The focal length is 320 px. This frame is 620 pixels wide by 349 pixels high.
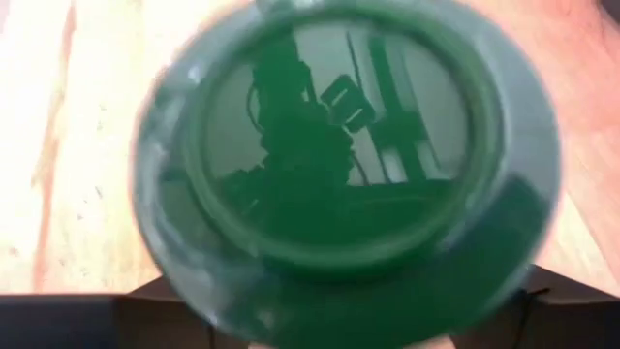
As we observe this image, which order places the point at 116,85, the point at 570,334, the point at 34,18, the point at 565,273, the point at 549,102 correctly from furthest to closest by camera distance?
the point at 34,18
the point at 116,85
the point at 549,102
the point at 565,273
the point at 570,334

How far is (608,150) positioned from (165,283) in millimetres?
183

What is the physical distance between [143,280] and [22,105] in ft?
0.450

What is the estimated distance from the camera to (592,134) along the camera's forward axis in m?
0.142

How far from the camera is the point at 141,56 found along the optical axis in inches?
7.35

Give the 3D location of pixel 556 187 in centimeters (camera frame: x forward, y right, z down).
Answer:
(13.4, 10.7, 0.5)

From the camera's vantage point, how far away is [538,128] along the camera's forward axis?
0.143m

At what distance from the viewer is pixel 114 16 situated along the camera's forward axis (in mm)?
202

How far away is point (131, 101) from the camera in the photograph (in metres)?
0.175

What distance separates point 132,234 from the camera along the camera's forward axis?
0.145 metres

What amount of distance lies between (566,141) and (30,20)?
32.5 cm

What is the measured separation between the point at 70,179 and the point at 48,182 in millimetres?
12

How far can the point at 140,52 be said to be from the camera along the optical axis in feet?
0.616

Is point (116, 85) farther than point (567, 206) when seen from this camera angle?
Yes

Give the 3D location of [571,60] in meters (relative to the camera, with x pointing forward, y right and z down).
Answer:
(0.158, 0.133, -0.059)

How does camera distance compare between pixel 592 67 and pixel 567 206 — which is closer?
pixel 567 206

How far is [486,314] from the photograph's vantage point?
0.223ft
